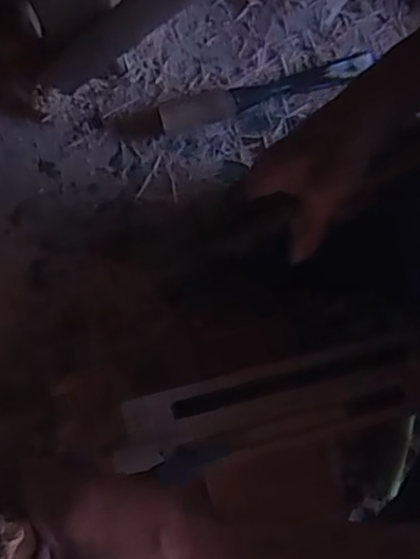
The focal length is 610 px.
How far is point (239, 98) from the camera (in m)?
0.764
